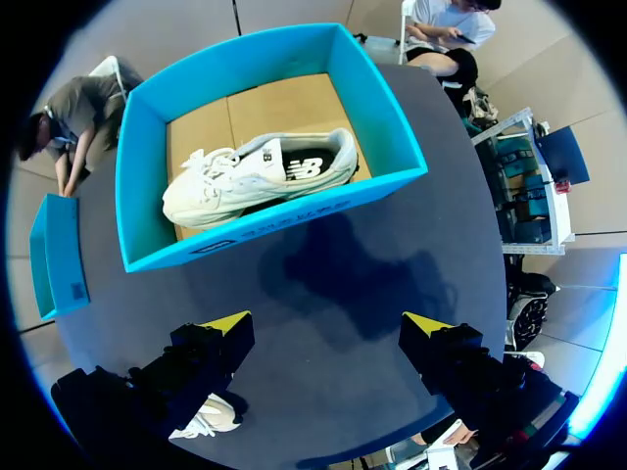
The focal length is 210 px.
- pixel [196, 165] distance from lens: 21 centimeters
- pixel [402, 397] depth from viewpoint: 34 centimeters
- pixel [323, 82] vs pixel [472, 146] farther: pixel [472, 146]
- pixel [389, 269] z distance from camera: 34 centimeters
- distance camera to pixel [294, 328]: 32 centimeters
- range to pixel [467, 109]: 107 centimeters
